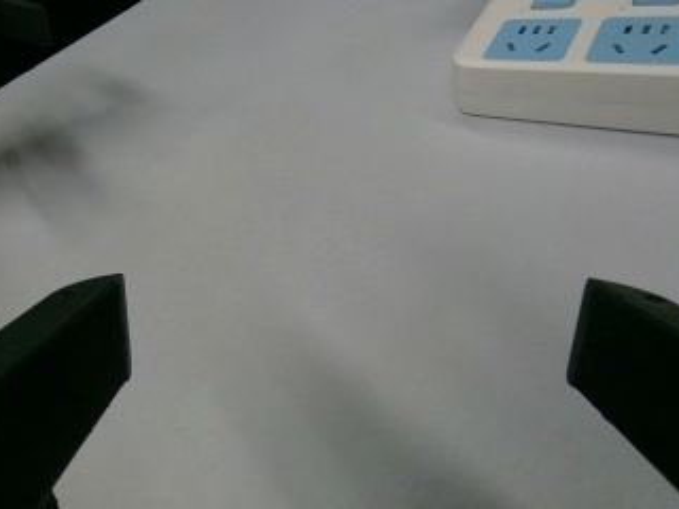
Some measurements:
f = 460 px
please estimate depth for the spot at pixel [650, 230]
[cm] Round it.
18
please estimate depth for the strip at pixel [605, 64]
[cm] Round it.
19
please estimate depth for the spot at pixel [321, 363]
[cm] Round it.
18
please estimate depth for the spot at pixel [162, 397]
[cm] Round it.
18
